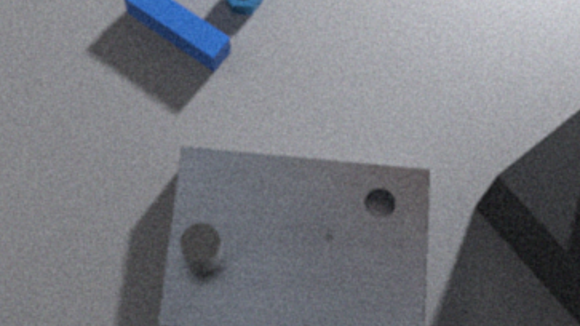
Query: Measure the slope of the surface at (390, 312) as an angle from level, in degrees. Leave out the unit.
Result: 0
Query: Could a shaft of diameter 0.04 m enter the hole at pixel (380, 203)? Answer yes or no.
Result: No.
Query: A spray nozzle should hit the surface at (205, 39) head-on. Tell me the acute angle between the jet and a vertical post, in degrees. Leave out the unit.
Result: 1
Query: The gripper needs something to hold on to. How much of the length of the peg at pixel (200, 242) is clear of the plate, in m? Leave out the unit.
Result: 0.03
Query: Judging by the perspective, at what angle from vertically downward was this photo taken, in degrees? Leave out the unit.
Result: 20
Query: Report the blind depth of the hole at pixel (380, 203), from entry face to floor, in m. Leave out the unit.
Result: 0.02
